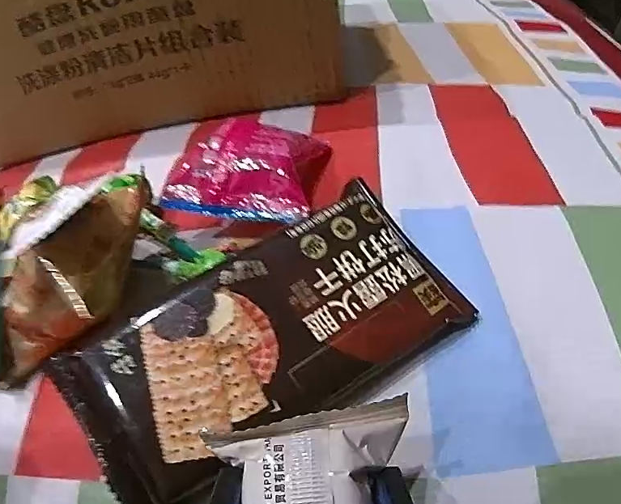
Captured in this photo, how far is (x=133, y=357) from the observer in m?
0.133

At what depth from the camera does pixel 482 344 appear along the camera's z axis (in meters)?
0.154

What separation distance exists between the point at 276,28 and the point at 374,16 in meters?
0.179

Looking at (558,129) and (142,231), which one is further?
(558,129)

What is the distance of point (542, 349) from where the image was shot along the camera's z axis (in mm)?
150

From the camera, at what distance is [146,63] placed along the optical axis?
0.817ft

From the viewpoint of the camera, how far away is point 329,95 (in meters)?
0.270

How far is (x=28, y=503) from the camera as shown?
131mm

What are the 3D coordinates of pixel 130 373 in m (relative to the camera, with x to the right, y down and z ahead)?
(-0.051, 0.033, 0.131)

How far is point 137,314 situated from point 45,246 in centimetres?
4.1

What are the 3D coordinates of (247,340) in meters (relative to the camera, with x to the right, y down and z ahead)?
(-0.018, 0.025, 0.139)

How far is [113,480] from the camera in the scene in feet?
0.402

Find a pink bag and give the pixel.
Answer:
[250,163]

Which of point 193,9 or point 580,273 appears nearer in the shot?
point 580,273

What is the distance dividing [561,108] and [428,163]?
0.350 ft

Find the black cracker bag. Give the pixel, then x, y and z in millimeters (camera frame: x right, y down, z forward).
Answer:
(270,329), at (-11, 22, 141)

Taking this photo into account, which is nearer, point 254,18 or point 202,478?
point 202,478

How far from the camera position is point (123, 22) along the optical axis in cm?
22.9

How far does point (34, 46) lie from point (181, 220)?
142 millimetres
